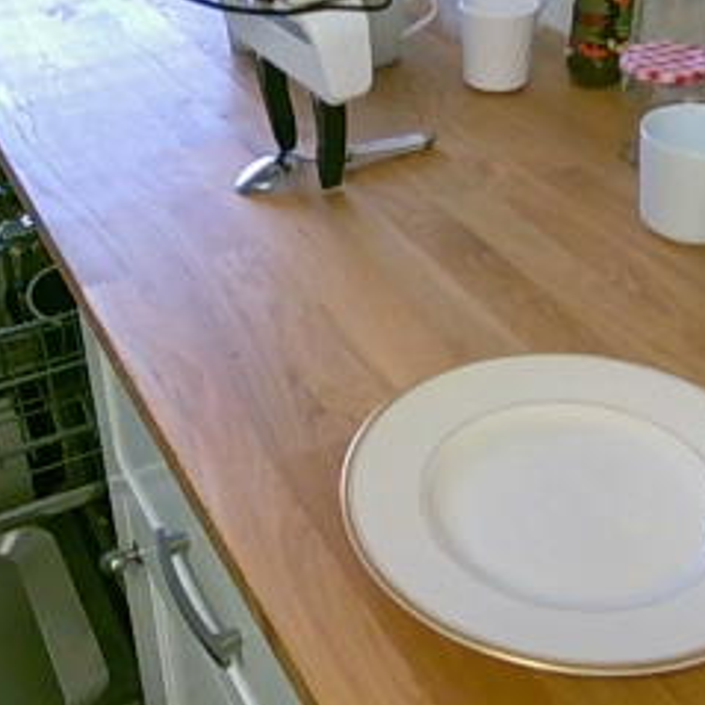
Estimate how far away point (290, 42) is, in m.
0.901
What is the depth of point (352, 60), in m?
0.859
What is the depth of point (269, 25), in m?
0.928
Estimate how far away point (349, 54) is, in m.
0.856
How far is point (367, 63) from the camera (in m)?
0.866
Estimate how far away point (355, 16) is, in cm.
85.1
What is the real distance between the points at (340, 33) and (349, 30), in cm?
0.8
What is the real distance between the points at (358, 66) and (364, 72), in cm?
0.7
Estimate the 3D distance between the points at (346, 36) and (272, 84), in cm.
15.9
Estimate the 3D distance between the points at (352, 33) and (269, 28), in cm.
10.8
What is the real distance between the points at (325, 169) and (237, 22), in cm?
16.2
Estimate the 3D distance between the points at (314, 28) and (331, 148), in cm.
12.7
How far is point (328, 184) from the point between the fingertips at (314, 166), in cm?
4.9
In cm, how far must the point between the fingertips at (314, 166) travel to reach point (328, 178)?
5.1
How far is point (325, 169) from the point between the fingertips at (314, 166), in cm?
5.6
